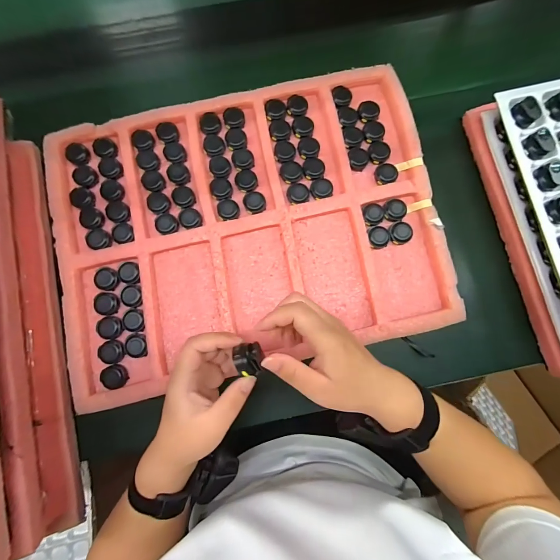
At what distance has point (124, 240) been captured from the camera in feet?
1.299

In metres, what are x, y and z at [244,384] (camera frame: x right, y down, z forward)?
(-0.031, 0.092, 0.266)

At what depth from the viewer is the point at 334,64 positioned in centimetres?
109.6

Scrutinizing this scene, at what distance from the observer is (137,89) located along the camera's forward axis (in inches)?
33.86

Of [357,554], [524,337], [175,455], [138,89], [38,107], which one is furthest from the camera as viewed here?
[138,89]

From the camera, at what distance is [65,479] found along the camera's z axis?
1.169 ft

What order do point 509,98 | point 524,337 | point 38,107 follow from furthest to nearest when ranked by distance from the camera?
point 38,107
point 524,337
point 509,98

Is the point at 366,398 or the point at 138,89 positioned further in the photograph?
the point at 138,89

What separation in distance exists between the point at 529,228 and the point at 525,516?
311 mm

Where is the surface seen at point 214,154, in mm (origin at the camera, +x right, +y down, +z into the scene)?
(-91, -174, 417)

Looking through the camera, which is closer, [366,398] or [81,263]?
[366,398]

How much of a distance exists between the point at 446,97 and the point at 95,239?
0.994 m

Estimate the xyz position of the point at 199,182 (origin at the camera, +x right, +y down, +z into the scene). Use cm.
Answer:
(-10.9, -13.2, 40.9)

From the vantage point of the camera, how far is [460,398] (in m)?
0.491

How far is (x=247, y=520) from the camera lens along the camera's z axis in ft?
0.908

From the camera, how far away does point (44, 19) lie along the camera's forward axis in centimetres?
115.7

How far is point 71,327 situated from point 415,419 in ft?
1.342

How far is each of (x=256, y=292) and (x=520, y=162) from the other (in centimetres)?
36.5

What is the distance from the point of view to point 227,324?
38.3 cm

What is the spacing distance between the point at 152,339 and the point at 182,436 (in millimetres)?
147

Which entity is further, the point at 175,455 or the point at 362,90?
the point at 362,90

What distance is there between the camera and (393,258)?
1.336ft

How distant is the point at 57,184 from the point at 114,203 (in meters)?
0.080
